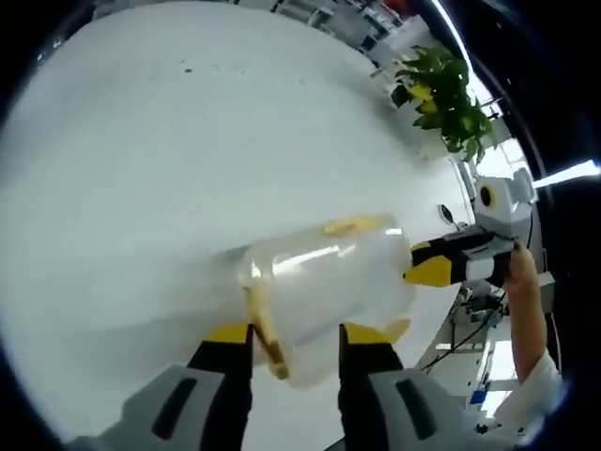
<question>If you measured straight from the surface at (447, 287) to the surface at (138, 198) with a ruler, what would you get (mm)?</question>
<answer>Around 683 mm, point to point.</answer>
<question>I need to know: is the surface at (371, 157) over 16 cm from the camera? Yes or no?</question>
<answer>Yes</answer>
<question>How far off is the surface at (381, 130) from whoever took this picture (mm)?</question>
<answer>Estimated at 414 mm.</answer>
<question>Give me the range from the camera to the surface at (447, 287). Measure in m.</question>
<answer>I'd say 0.437 m.</answer>
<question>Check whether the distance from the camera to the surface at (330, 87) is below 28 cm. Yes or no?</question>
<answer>No</answer>
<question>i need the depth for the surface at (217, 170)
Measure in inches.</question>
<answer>Estimated at 7.3 in.</answer>
